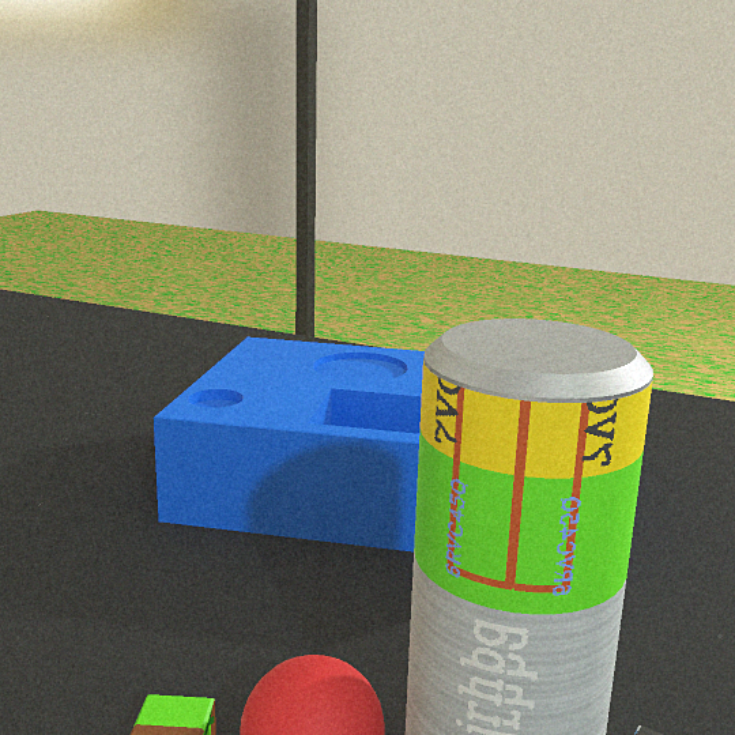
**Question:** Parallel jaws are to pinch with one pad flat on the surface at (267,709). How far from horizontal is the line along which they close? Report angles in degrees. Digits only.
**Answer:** 42

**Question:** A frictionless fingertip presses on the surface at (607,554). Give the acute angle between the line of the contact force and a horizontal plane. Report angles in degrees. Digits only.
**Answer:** 0

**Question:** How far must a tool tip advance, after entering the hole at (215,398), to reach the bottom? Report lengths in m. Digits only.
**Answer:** 0.005

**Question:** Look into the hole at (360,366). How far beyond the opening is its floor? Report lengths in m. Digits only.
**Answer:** 0.004

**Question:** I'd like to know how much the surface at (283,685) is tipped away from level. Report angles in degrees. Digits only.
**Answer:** 25

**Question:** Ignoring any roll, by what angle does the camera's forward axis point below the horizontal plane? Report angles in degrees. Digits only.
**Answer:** 18

